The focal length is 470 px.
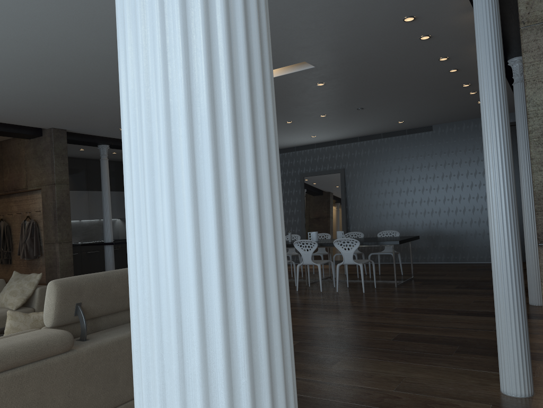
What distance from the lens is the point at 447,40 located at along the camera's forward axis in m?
5.10

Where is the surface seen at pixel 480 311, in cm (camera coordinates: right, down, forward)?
(236, 121, 532)

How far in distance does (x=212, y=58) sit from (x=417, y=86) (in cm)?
703

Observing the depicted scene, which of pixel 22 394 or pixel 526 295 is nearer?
pixel 22 394

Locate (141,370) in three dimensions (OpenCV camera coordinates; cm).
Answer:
(-13, 16, 46)

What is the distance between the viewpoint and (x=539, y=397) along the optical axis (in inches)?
114

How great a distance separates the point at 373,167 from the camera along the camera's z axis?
1095cm

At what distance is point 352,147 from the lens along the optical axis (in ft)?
36.8

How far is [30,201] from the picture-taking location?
28.2 ft

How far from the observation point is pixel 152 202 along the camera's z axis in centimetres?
45

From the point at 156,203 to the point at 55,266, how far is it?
8.47 meters

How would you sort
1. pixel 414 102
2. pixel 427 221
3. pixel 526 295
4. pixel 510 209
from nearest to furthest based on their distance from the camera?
pixel 510 209
pixel 526 295
pixel 414 102
pixel 427 221

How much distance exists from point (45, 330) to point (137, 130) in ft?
7.71

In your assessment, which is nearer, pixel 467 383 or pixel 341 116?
pixel 467 383

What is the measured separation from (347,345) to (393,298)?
238cm

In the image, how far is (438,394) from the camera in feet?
9.93

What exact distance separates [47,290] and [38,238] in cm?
661

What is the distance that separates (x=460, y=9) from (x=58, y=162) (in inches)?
263

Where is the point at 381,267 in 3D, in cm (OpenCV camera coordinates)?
(236, 136, 1012)

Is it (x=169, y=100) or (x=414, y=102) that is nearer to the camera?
(x=169, y=100)

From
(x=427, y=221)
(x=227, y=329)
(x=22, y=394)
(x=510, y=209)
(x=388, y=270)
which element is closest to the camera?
(x=227, y=329)

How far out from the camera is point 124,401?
104 inches

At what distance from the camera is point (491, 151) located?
300cm
